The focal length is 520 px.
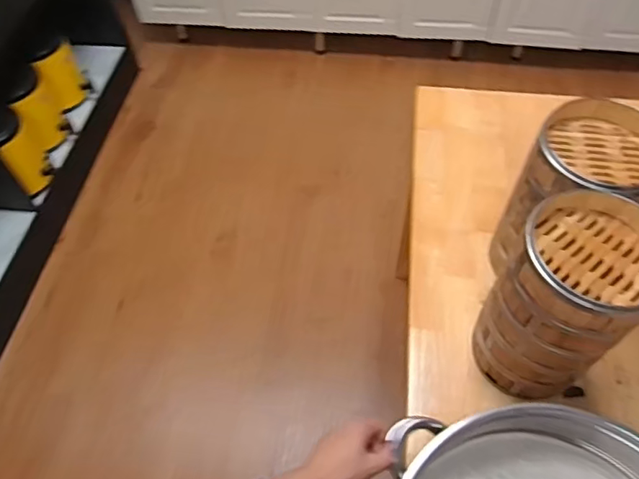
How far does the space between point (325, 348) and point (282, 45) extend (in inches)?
62.11

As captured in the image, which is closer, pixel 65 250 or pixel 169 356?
pixel 169 356

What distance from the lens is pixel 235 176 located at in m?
2.115

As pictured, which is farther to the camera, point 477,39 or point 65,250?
point 477,39

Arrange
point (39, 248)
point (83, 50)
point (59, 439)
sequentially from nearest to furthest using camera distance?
point (59, 439)
point (39, 248)
point (83, 50)

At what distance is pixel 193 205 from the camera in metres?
2.012

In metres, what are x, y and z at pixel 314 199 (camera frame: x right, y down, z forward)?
(-0.019, -0.152, 2.052)

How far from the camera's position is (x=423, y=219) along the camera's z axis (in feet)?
3.372

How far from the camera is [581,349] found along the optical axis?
2.163 feet

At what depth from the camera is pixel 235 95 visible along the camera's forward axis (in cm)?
252.3

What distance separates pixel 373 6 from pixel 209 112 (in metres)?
0.875

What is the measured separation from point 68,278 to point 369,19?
1.689 m

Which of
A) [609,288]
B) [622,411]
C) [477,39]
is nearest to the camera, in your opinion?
[609,288]

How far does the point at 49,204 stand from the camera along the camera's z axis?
73.74 inches

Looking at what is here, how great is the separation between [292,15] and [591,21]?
1341 mm

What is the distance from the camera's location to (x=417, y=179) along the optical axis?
1085 mm

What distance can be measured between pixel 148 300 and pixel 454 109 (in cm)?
116.6

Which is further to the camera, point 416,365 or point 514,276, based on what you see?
point 416,365

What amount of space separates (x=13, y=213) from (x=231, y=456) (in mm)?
1129

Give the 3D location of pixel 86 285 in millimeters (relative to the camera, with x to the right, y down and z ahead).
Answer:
(-787, 158, 1790)

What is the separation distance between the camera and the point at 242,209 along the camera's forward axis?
202.1 centimetres

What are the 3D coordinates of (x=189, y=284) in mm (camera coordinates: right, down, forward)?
(-448, 158, 1810)

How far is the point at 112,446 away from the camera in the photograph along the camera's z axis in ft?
5.049
